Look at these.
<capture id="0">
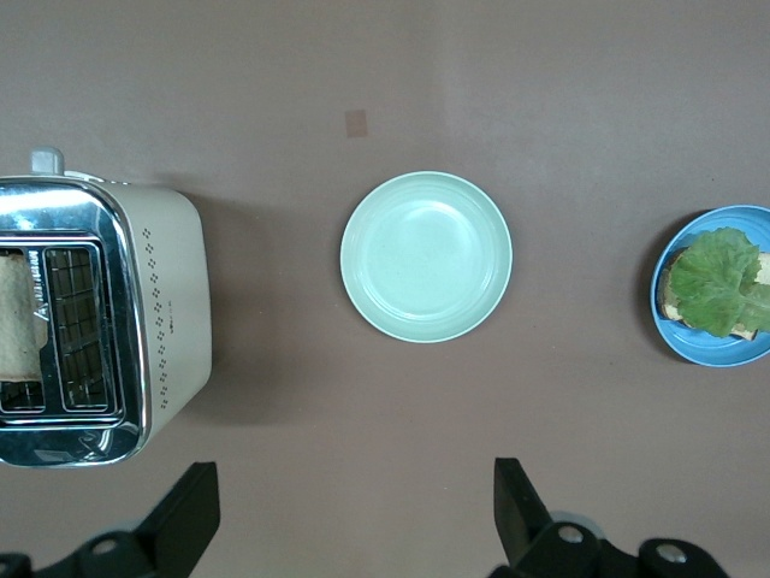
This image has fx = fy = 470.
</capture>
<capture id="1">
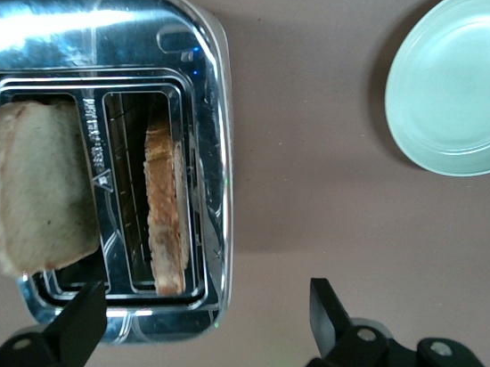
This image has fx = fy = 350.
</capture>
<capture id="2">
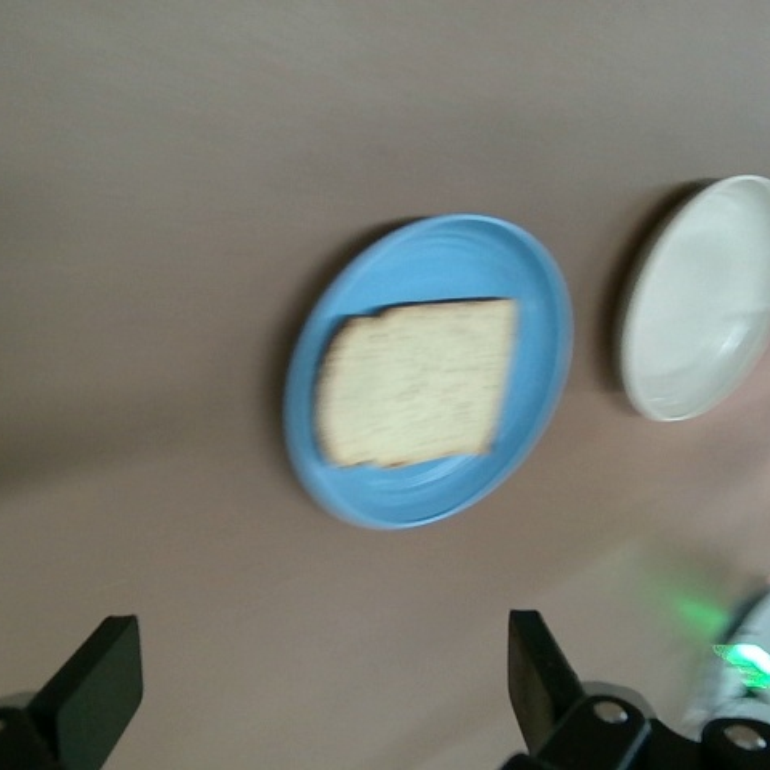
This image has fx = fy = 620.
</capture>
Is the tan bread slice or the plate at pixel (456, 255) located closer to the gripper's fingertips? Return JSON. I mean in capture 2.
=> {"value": "tan bread slice"}
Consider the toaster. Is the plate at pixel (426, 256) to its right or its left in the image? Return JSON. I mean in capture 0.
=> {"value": "right"}
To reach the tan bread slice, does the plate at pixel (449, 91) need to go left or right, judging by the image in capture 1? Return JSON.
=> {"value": "left"}
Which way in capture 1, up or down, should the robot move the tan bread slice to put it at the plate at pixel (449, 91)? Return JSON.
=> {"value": "up"}
